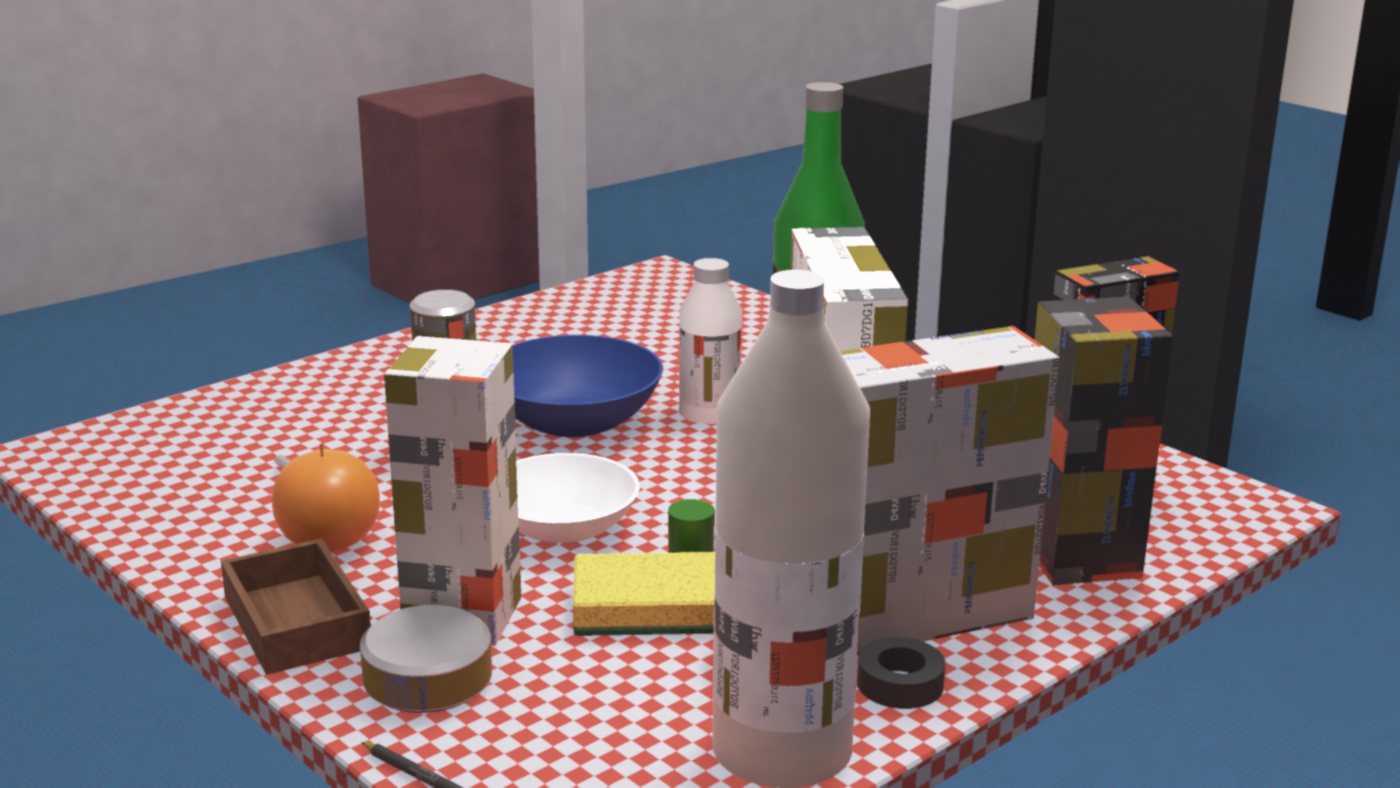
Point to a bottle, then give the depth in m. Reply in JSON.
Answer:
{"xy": [708, 341], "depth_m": 1.512}

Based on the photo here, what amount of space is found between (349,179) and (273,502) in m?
3.14

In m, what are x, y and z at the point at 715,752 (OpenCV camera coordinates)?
(0.010, 0.223, 1.089)

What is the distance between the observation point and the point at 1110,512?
4.167 ft

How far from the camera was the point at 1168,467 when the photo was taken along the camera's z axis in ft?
4.83

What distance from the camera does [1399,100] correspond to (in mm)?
3735

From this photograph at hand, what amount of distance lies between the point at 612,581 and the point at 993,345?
1.024ft

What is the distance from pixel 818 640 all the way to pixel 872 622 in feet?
0.57

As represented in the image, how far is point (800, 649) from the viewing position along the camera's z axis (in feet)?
3.35

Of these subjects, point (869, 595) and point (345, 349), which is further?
point (345, 349)

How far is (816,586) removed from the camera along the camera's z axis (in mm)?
1007

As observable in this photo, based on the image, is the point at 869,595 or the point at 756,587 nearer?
the point at 756,587

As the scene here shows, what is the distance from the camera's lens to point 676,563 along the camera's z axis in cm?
126.0

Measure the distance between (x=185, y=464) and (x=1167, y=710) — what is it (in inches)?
62.00

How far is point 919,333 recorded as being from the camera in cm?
339.7

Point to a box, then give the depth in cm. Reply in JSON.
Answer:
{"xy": [953, 481], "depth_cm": 117.0}

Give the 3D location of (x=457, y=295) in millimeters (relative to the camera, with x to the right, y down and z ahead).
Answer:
(-201, -82, 1451)

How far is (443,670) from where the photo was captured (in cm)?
111.8
